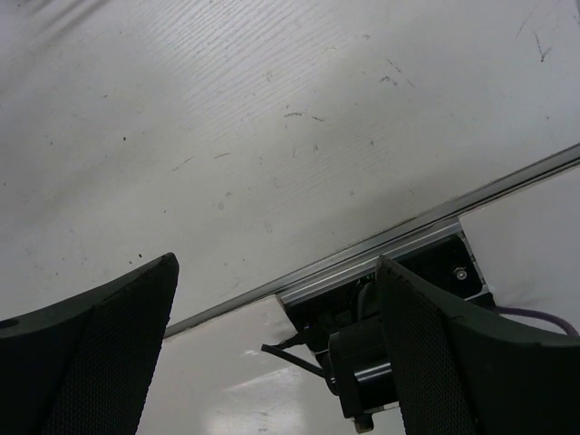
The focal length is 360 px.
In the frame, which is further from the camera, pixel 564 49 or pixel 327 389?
pixel 327 389

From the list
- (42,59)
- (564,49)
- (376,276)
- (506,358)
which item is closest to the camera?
(506,358)

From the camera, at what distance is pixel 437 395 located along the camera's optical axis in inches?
3.41

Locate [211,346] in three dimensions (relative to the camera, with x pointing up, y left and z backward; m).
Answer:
(-0.152, 0.097, -0.436)

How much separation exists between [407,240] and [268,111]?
0.19 meters

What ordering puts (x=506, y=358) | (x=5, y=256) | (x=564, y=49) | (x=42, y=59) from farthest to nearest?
(x=5, y=256) > (x=42, y=59) > (x=564, y=49) > (x=506, y=358)

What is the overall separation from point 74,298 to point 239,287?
31.1cm

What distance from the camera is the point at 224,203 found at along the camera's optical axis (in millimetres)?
366

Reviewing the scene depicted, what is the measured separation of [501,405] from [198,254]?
35.8cm

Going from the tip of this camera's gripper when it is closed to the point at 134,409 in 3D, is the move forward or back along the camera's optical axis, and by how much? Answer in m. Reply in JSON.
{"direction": "back", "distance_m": 0.040}

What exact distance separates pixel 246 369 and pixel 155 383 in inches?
5.26

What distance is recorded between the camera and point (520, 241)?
34.0 cm

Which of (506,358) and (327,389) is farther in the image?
(327,389)

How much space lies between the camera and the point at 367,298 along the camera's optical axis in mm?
337

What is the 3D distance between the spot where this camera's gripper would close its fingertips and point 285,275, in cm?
24.4

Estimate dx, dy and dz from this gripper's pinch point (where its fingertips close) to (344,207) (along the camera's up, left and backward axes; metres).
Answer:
(0.031, -0.060, -0.203)

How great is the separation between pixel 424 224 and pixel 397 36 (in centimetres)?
17.3

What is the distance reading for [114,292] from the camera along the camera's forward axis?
3.94 inches

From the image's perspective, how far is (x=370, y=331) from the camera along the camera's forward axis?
0.26 metres

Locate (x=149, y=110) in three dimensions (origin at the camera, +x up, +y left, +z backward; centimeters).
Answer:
(10.8, 13.5, -33.9)

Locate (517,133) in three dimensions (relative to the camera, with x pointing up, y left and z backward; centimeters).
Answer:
(7.8, -20.0, -30.8)

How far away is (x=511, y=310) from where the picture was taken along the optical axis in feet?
1.21

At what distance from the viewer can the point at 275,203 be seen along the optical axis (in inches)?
14.15

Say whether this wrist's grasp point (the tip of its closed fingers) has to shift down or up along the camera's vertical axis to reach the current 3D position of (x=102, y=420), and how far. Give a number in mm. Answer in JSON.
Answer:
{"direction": "down", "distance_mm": 35}

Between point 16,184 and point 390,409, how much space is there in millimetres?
432

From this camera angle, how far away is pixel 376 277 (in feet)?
0.48
